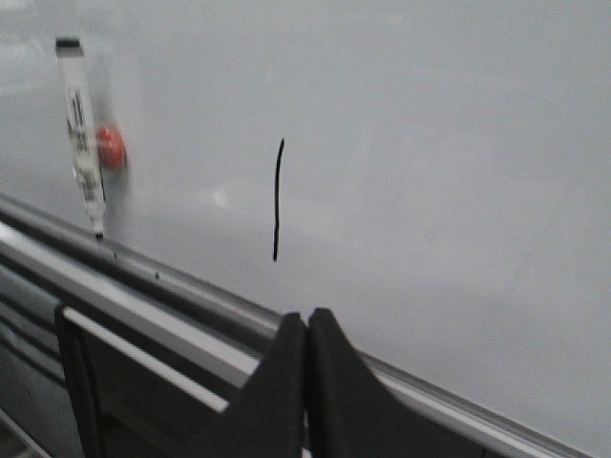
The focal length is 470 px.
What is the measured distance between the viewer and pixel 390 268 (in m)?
0.226

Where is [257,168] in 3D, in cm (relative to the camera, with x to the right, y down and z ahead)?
(-2.8, -2.7, 25.3)

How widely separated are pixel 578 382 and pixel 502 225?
2.89 inches

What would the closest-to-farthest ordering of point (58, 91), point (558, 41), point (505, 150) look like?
point (558, 41)
point (505, 150)
point (58, 91)

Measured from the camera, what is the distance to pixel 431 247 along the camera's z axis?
210 millimetres

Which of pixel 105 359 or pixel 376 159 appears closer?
pixel 376 159

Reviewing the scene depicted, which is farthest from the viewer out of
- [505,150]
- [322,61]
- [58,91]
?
[58,91]

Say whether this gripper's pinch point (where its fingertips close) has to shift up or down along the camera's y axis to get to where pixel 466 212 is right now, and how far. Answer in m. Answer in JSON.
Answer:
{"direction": "up", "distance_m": 0.035}

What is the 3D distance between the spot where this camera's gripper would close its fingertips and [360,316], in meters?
0.135

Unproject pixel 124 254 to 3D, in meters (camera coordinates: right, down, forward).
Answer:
(-0.141, 0.027, 0.359)

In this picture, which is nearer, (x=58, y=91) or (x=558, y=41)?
(x=558, y=41)

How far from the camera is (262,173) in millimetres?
252

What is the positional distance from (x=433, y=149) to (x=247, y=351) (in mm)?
195

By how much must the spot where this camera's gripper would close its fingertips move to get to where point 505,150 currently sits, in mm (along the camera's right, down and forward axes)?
(74, -58, 61)

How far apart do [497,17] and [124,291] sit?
340 mm

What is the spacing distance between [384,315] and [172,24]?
190 millimetres

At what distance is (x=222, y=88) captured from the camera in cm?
24.7

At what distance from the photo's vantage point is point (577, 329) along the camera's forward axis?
18.8 centimetres

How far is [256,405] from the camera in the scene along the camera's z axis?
7.4 cm

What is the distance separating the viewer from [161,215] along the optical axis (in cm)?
31.6

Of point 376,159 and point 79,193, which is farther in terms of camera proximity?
point 79,193

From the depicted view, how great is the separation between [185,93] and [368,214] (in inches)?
4.96

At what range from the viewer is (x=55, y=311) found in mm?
471

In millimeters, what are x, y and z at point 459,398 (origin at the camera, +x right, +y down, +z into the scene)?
(75, 89, 234)

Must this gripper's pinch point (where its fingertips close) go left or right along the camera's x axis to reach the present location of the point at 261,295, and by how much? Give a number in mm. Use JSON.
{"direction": "left", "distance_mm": 30}

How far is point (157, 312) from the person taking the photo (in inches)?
14.40

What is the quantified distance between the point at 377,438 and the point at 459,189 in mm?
146
